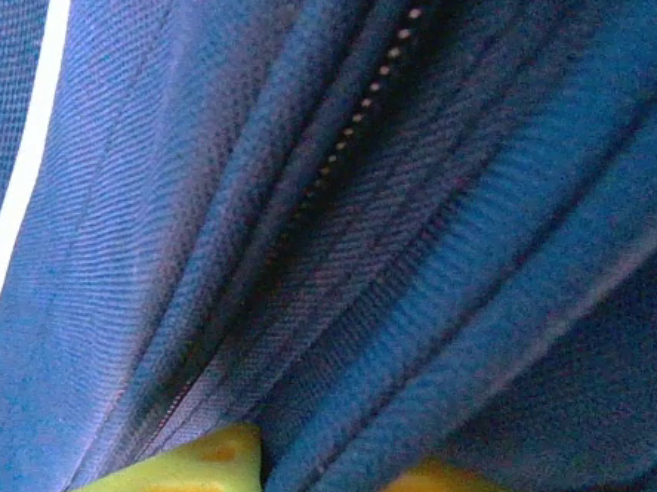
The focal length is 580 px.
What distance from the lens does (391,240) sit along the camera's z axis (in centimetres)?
6.9

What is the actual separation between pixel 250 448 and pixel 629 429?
4.9cm

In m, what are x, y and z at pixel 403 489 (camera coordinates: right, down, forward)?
(0.009, 0.030, 0.072)

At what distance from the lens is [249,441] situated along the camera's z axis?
0.08 meters

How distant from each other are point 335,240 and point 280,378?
0.02 metres

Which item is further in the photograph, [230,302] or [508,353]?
[230,302]

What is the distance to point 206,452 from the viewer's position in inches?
3.03

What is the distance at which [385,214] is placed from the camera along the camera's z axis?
6.9cm

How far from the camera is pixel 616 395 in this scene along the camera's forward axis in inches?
3.04

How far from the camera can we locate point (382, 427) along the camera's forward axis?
2.46 inches

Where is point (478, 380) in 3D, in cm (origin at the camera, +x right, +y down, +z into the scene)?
(1.5, 1.3, 6.0)

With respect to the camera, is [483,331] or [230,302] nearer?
[483,331]

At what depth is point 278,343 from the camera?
0.08m

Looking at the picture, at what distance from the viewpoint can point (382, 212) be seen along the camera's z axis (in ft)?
0.23

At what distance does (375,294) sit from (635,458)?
43mm

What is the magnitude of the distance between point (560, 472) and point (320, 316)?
0.04 metres

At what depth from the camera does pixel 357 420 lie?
6.4 centimetres

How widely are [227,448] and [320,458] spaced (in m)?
0.02

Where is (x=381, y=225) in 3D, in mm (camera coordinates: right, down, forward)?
(6, -2, 69)

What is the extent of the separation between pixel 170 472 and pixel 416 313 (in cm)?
3.7
